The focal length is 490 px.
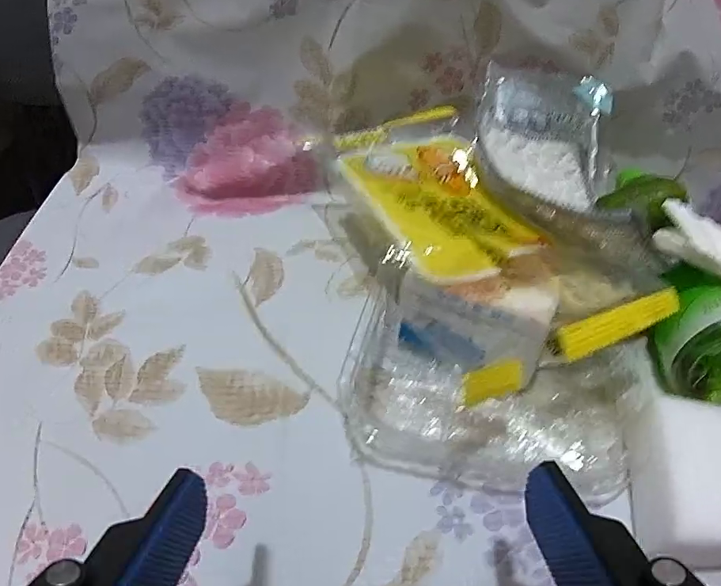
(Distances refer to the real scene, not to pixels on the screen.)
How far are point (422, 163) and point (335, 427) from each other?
152mm

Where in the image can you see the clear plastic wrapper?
[430, 426]

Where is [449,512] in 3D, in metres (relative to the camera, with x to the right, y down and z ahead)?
(0.034, 0.083, 0.171)

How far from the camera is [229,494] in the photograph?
0.18 meters

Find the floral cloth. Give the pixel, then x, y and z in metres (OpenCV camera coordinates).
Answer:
[89,308], at (-0.159, 0.005, 0.256)

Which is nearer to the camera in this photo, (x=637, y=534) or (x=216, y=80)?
(x=637, y=534)

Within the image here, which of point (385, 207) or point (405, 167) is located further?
point (405, 167)

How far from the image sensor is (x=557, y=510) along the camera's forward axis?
0.295 ft

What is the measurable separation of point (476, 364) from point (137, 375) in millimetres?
163

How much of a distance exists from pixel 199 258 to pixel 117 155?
0.474 feet

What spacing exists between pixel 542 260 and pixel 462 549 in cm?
12.4

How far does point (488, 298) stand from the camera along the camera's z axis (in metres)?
0.19

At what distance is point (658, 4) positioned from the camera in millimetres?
267

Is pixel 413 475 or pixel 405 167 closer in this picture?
pixel 413 475

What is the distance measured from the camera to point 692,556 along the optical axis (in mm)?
149

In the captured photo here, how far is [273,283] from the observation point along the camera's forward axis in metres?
0.27

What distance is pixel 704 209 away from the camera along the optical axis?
375 millimetres

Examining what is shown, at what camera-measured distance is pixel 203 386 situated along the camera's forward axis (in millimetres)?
218

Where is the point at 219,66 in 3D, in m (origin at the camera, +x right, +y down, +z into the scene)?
(-0.096, -0.158, 0.303)
